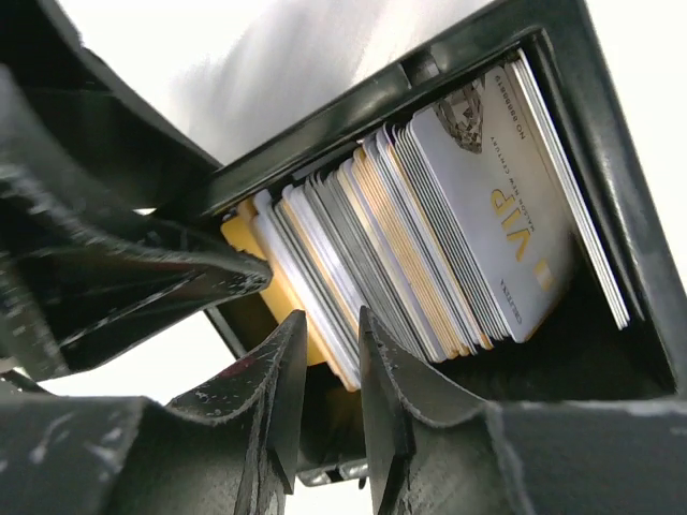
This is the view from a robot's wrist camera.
<question>Which is nearer in depth, pixel (63, 363) or pixel (108, 182)?</question>
<answer>Pixel (63, 363).</answer>
<question>how far away is pixel (561, 117) from the camera in this shot
Roughly is fine.</question>
<answer>4 inches.</answer>
<question>How far apart are pixel (108, 182) and pixel (63, 363) in real space, point to point? Roughly is fine.</question>
<answer>3 inches.</answer>
<question>what depth is pixel (288, 44) at
Roughly is fine.</question>
<answer>7 inches.</answer>
<question>Need depth of pixel (246, 401) from the camera. Roughly is fine.</question>
<answer>3 inches.</answer>
<question>How far off is pixel (664, 212) from whoever took this picture? Roughly is fine.</question>
<answer>6 inches.</answer>
<question>How far does the camera sit from pixel (526, 191)? Roughly is fine.</question>
<answer>6 inches.</answer>
